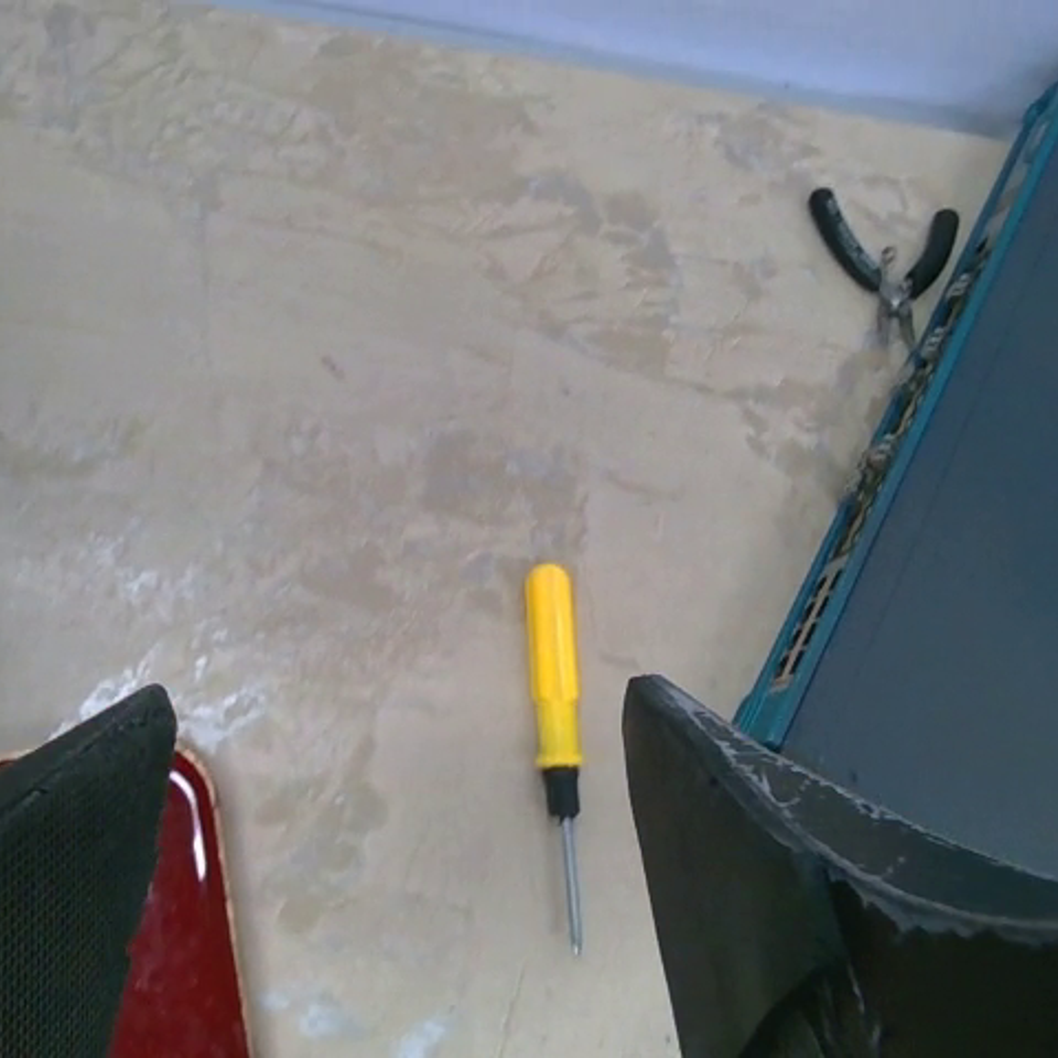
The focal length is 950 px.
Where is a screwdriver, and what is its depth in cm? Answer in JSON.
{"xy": [547, 583], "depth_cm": 38.4}
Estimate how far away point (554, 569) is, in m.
0.387
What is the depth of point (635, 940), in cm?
36.4
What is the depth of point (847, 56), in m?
0.521
